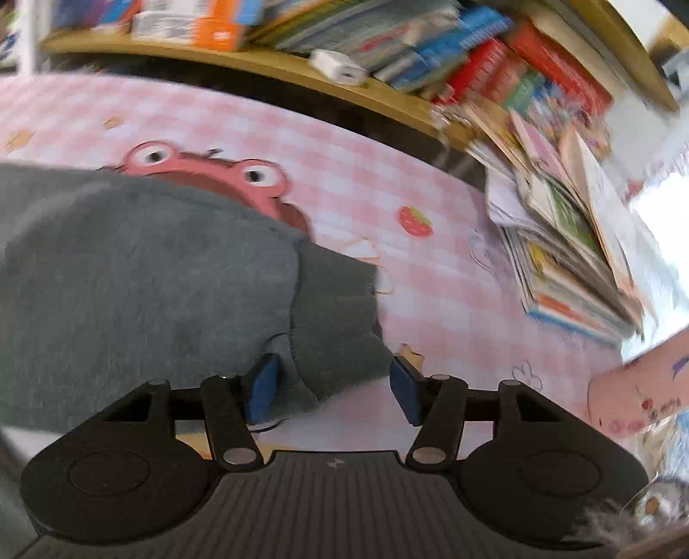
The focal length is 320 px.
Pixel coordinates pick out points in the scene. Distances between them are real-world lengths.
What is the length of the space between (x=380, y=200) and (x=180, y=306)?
7.61 inches

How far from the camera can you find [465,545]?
3.3 centimetres

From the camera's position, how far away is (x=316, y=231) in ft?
0.746

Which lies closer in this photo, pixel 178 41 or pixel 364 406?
pixel 364 406

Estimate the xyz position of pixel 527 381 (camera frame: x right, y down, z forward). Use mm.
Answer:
(166, 81, 230)

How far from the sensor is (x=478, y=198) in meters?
0.366

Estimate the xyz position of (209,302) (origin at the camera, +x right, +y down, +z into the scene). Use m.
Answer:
(-0.067, 0.009, 0.165)

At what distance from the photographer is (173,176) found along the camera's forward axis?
20.6cm

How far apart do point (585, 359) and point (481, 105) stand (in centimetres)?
38.0

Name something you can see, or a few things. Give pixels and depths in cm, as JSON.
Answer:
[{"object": "pink cartoon frog", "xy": [206, 171], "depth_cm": 22.0}]

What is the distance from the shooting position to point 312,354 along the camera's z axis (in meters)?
0.154

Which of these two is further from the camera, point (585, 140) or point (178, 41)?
point (585, 140)

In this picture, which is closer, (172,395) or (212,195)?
(172,395)

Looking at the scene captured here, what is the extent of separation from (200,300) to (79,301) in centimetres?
6.9

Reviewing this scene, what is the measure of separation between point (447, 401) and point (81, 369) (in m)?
0.150

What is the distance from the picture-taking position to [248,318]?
0.538 ft

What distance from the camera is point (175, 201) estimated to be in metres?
0.183

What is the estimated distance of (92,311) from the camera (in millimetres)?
127
